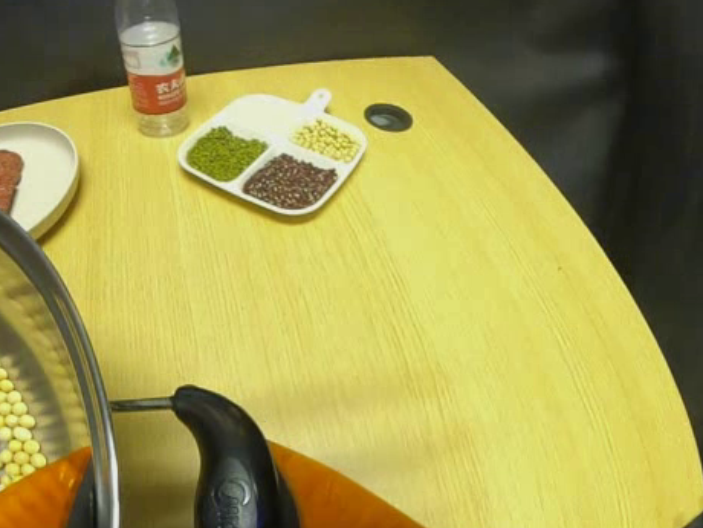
Please determine how far apart the wooden table at pixel (488,331) and the spot at (162,16) are. I need it in centimetres. 41.9 centimetres.
Please determine how far apart the spot at (338,487) and the spot at (202,343) are. I need it in centimetres. 24.7 centimetres.
Please determine how far apart the spot at (422,75) and the spot at (184,167) are. I need it in centimetres. 37.3 centimetres.
Please determine how far apart the spot at (274,178) and the spot at (564,323) are. I need it in centimetres. 29.7 centimetres.
Guess how far the spot at (274,178) is from the lens. I need it in centimetres. 43.6 centimetres.
Give me the range from the camera to the spot at (202,343). I need it in centimetres. 33.7 centimetres.
